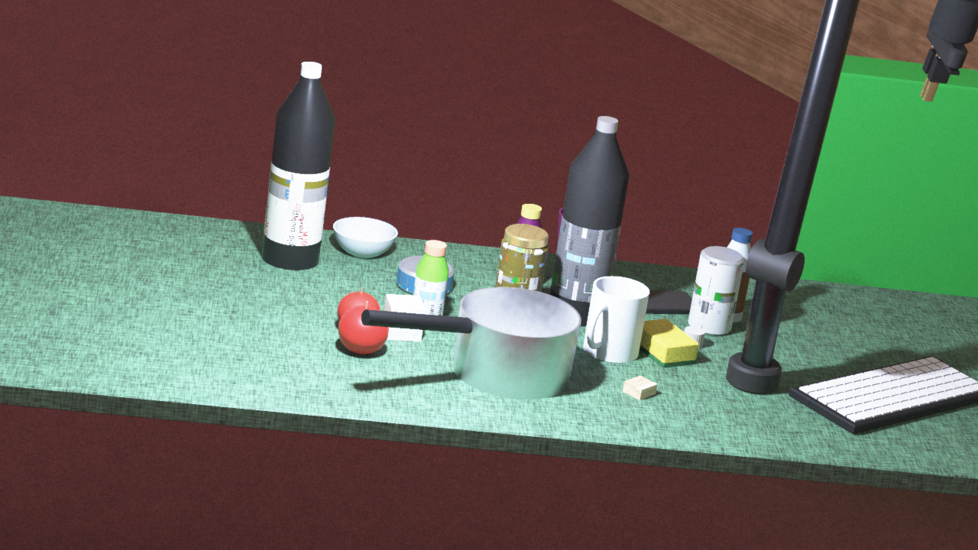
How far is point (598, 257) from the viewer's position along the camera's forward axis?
3.365 metres

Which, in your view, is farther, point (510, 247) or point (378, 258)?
point (378, 258)

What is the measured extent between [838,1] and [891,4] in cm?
337.1

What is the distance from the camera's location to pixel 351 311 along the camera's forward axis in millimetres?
3191

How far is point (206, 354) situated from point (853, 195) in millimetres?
1667

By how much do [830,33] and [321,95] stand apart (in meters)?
0.761

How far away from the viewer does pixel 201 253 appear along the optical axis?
346.3 centimetres

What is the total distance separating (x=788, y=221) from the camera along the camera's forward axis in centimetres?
318.7

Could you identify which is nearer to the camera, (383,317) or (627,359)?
(383,317)

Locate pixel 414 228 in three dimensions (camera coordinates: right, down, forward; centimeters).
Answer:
(-17.6, -10.9, 541.4)

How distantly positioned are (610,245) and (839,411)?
16.59 inches

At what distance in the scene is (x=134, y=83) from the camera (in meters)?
6.108

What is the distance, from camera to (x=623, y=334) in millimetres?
3284

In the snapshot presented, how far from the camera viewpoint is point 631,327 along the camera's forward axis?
10.776 ft

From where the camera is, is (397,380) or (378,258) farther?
(378,258)

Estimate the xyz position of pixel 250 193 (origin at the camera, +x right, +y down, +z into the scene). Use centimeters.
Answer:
(-57.1, -19.5, 547.9)

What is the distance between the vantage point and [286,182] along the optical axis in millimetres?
3402
